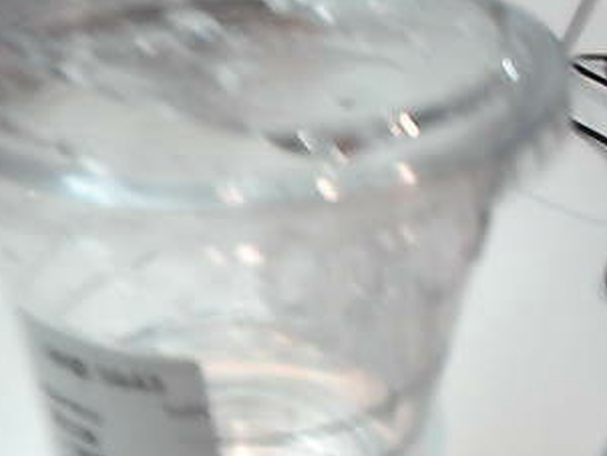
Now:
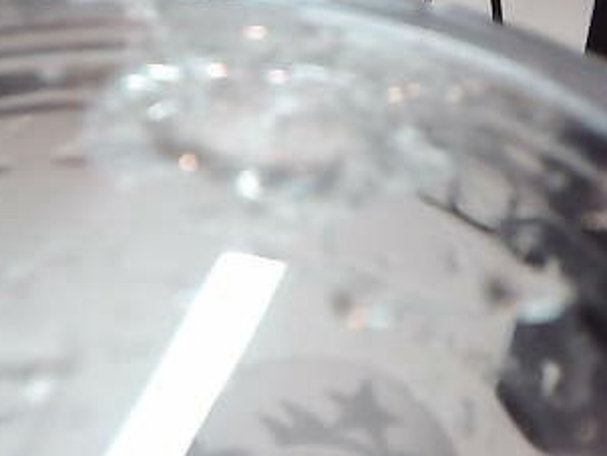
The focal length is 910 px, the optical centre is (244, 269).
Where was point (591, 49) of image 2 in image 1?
out of view
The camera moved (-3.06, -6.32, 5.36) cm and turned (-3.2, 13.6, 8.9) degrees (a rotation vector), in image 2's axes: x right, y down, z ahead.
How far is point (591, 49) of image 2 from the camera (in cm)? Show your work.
Match in image 1: out of view, so can't triangulate
Depth ≈ 43.9 cm
